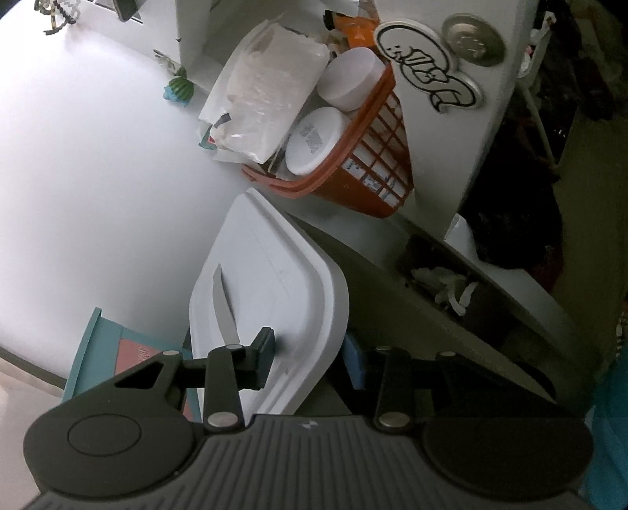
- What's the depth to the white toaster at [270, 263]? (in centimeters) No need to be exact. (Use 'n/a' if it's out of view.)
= n/a
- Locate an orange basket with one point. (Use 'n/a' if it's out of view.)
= [353, 165]
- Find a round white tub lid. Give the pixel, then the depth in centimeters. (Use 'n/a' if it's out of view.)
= [314, 137], 17 cm
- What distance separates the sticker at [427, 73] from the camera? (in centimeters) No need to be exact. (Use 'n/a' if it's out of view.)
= 7
